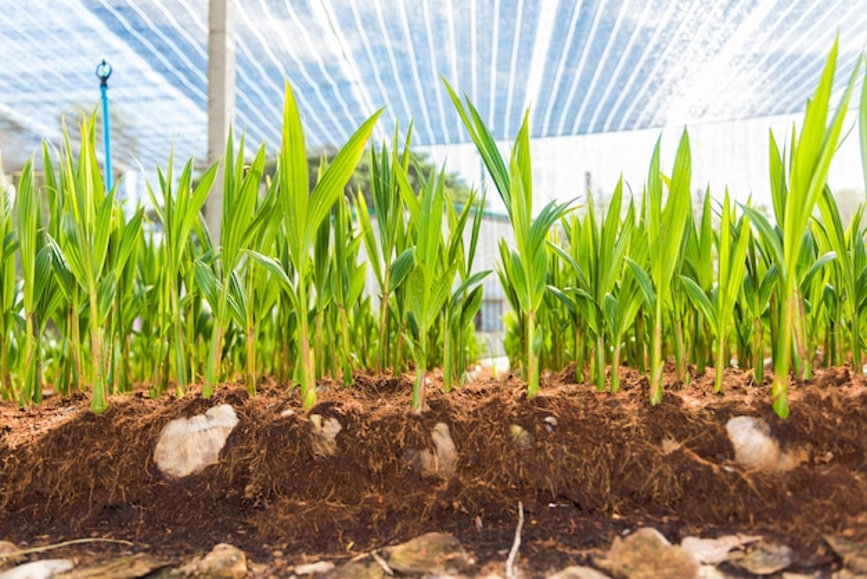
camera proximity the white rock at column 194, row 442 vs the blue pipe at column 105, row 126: white rock
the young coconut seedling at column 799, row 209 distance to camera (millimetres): 1397
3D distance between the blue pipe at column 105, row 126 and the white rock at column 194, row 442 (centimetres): 114.5
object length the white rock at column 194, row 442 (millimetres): 186
